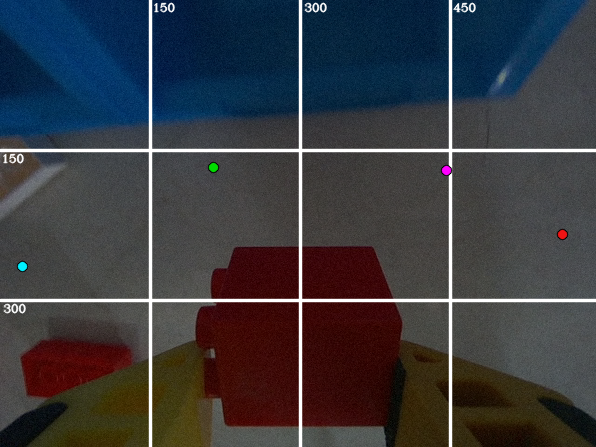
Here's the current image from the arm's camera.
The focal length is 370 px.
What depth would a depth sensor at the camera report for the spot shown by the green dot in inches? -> 8.3 in
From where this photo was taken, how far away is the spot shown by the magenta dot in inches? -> 7.9 in
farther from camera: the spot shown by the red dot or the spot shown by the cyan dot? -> the spot shown by the cyan dot
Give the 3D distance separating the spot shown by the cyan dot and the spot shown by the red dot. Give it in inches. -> 13.2 in
